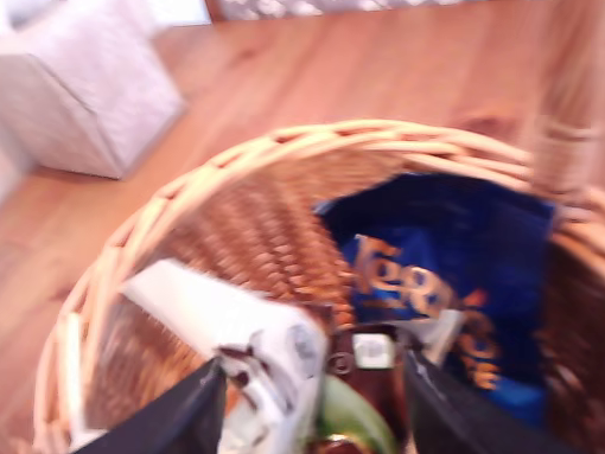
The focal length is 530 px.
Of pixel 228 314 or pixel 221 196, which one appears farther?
pixel 221 196

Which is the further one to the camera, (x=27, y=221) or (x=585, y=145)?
(x=27, y=221)

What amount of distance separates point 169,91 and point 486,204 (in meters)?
0.37

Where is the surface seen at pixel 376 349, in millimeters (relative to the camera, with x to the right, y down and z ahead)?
(22, 36, 158)

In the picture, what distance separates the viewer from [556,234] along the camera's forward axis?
152 mm

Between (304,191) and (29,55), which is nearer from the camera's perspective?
(304,191)

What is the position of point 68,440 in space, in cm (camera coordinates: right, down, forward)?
(-6.9, 6.3, 15.5)

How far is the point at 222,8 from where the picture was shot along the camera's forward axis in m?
0.57

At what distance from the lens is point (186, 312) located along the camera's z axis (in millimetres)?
130

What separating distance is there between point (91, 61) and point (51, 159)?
120mm

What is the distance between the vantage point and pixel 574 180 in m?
0.14

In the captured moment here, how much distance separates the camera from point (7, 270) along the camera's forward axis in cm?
41.8

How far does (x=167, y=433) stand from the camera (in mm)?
92

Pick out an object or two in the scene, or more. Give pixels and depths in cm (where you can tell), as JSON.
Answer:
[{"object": "dark blue pouch", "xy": [440, 283]}, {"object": "cream-and-green glossy pouch", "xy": [265, 414], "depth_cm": 12.1}]

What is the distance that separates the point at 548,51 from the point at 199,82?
43.3cm

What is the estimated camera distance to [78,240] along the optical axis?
416 millimetres

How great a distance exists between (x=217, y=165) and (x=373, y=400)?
11.7 centimetres

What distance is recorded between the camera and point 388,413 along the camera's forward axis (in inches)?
5.88
